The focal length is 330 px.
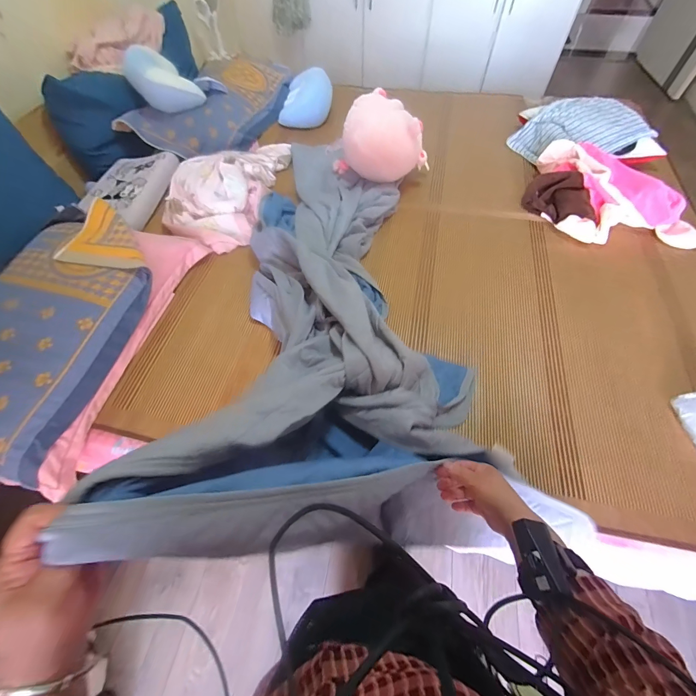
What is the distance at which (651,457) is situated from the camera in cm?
65.2

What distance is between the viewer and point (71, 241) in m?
0.866

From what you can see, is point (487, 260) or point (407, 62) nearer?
point (487, 260)

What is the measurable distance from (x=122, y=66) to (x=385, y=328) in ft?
4.472

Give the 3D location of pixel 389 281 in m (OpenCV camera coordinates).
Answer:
(0.118, -0.189, 0.939)

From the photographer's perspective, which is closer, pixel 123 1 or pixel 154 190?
pixel 154 190

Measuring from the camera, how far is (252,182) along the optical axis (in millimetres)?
1085

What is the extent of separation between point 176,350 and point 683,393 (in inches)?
45.43

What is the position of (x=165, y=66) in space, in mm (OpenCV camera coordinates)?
(-631, -971, 1147)

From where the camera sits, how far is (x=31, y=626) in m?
0.224

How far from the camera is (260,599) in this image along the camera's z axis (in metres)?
1.050

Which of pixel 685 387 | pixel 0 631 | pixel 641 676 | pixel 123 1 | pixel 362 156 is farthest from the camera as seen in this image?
pixel 123 1

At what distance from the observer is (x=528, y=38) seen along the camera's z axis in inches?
75.95

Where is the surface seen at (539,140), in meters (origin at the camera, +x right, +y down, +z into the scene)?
(0.675, -0.733, 1.170)

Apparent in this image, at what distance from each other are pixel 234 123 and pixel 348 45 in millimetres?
1542

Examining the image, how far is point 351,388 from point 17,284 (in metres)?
0.844

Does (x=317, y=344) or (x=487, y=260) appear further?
(x=487, y=260)

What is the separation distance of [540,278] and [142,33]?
1.743m

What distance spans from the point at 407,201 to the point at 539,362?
65.6 cm

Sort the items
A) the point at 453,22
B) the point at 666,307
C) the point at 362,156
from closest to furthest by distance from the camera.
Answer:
the point at 666,307
the point at 362,156
the point at 453,22

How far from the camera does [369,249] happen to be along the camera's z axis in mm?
1000

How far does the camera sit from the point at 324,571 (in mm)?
1047

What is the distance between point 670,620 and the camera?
968 millimetres
